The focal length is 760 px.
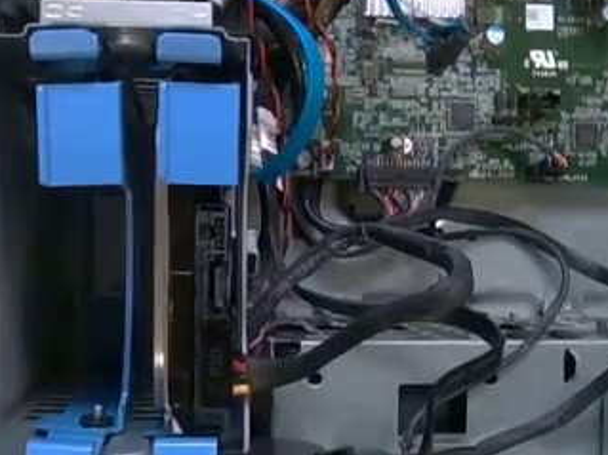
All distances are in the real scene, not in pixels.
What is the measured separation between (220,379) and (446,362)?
9.8cm

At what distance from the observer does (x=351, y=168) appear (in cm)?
33.9

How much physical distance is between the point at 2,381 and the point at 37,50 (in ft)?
0.322

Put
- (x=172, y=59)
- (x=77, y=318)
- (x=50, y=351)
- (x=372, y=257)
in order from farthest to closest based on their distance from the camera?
1. (x=372, y=257)
2. (x=77, y=318)
3. (x=50, y=351)
4. (x=172, y=59)

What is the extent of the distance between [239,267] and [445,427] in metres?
0.108

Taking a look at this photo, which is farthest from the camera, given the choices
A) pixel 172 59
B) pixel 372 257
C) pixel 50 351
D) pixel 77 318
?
pixel 372 257

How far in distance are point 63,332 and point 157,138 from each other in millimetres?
155

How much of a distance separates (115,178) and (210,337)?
0.158 ft

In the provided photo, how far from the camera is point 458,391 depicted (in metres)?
0.259

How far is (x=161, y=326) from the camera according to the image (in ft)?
0.655

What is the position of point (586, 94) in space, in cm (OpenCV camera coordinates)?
(12.7, -6.0, 36.0)

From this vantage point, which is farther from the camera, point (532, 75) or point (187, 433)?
point (532, 75)

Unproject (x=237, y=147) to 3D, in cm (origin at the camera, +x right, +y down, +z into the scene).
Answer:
(-1.8, -2.1, 19.6)

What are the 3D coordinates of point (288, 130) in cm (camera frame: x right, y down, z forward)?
(-0.6, -3.4, 27.1)

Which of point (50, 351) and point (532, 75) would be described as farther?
point (532, 75)

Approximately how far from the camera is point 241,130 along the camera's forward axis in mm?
198

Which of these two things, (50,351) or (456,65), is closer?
(50,351)

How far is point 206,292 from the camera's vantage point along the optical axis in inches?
7.78

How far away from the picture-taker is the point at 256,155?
26.0 centimetres

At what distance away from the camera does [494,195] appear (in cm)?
36.1

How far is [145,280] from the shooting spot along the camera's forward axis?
0.731ft

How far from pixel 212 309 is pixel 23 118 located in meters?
0.088

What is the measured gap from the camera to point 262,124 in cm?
26.9
